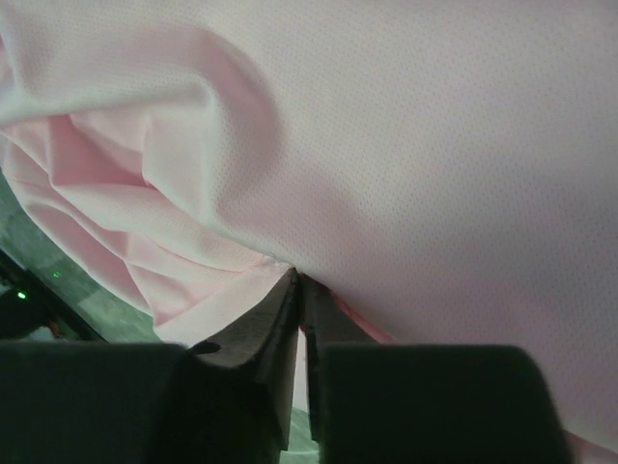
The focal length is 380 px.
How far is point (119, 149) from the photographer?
17.9 cm

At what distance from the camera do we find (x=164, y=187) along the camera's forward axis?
0.156 meters

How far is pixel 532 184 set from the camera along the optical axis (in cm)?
9.1

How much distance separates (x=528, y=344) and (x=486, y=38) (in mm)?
81

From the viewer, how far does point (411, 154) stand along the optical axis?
103 mm

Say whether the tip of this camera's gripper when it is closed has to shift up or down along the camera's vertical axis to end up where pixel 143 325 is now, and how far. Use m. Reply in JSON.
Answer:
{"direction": "down", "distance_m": 0.062}

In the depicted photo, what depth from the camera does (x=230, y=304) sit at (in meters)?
0.176

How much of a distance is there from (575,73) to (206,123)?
0.104 m

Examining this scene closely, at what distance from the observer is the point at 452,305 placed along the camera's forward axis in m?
0.112

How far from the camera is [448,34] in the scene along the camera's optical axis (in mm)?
87

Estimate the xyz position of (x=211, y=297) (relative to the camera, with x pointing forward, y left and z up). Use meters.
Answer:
(0.182, 0.050, -0.032)

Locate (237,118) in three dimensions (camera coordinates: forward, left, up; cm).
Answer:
(12.1, 2.5, 3.6)

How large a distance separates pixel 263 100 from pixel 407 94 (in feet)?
0.152

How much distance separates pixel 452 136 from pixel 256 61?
63 mm

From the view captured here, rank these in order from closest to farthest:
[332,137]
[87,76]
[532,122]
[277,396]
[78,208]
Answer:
1. [277,396]
2. [532,122]
3. [332,137]
4. [87,76]
5. [78,208]

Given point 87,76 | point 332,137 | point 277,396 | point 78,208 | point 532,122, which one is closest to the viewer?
point 277,396

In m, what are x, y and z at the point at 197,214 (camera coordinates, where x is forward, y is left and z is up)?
(0.145, 0.046, 0.006)

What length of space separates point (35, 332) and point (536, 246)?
0.561 meters

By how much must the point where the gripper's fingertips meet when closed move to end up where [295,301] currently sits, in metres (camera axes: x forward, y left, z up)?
(-0.037, 0.001, -0.002)

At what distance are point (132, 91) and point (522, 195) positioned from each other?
127 millimetres

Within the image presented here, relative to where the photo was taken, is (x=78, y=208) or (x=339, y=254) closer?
(x=339, y=254)

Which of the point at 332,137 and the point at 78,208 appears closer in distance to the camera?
the point at 332,137

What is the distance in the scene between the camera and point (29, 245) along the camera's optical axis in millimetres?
404

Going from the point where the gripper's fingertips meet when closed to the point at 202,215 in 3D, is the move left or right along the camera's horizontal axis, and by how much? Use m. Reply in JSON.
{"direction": "left", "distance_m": 0.037}

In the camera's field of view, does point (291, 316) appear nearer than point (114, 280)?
Yes

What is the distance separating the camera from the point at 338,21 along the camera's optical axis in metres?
0.099

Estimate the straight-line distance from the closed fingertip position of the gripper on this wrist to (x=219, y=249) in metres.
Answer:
0.042
